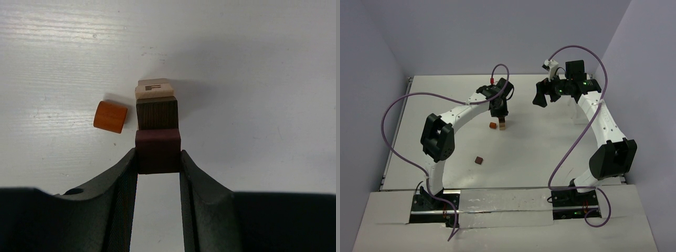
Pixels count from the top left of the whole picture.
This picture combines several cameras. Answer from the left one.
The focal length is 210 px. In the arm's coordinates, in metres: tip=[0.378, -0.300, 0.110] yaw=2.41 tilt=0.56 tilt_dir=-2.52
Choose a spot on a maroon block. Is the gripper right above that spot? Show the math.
Maroon block: at (158, 150)
Where the gripper would land: (159, 151)
Error right in the picture ~ -0.002 m
Error up in the picture ~ 0.007 m
Picture right, in the arm's axes = (cos(yaw), sin(yaw)) = (cos(2.41), sin(2.41)) = (-0.744, 0.668)
Picture up, in the arm's axes = (-sin(yaw), cos(yaw)) = (-0.668, -0.744)
Move = error right * picture right + error up * picture up = -0.002 * (-0.744, 0.668) + 0.007 * (-0.668, -0.744) = (-0.003, -0.007) m
New position = tip + move = (0.378, -0.300) + (-0.003, -0.007) = (0.375, -0.307) m
Length of the move = sqrt((-0.003)**2 + (-0.007)**2) = 0.008 m
Lined up (within 0.02 m)? 0.008 < 0.02, so yes
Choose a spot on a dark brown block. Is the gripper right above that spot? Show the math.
Dark brown block: at (157, 112)
Where the gripper would land: (159, 151)
Error right in the picture ~ -0.001 m
Error up in the picture ~ 0.028 m
Picture right, in the arm's axes = (cos(yaw), sin(yaw)) = (cos(2.41), sin(2.41)) = (-0.744, 0.668)
Picture up, in the arm's axes = (-sin(yaw), cos(yaw)) = (-0.668, -0.744)
Move = error right * picture right + error up * picture up = -0.001 * (-0.744, 0.668) + 0.028 * (-0.668, -0.744) = (-0.018, -0.021) m
New position = tip + move = (0.378, -0.300) + (-0.018, -0.021) = (0.360, -0.321) m
Length of the move = sqrt((-0.018)**2 + (-0.021)**2) = 0.028 m
Lined up (within 0.02 m)? 0.028 >= 0.02, so no
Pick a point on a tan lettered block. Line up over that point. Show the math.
Tan lettered block: at (154, 88)
Where the gripper would land: (159, 151)
Error right in the picture ~ -0.001 m
Error up in the picture ~ 0.040 m
Picture right, in the arm's axes = (cos(yaw), sin(yaw)) = (cos(2.41), sin(2.41)) = (-0.744, 0.668)
Picture up, in the arm's axes = (-sin(yaw), cos(yaw)) = (-0.668, -0.744)
Move = error right * picture right + error up * picture up = -0.001 * (-0.744, 0.668) + 0.040 * (-0.668, -0.744) = (-0.026, -0.030) m
New position = tip + move = (0.378, -0.300) + (-0.026, -0.030) = (0.352, -0.330) m
Length of the move = sqrt((-0.026)**2 + (-0.030)**2) = 0.040 m
Lined up before moving (within 0.02 m)? 0.040 >= 0.02, so no
